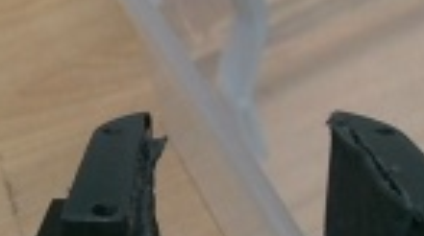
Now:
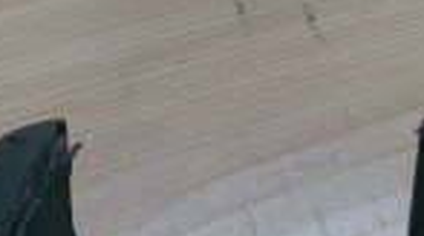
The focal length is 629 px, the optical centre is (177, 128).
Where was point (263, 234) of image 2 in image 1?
out of view
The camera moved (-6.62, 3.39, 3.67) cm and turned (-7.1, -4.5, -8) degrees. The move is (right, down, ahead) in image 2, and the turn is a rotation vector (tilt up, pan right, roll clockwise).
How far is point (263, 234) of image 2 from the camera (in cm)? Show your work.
Same point in image 1: out of view, so can't triangulate
Depth ≈ 17.8 cm
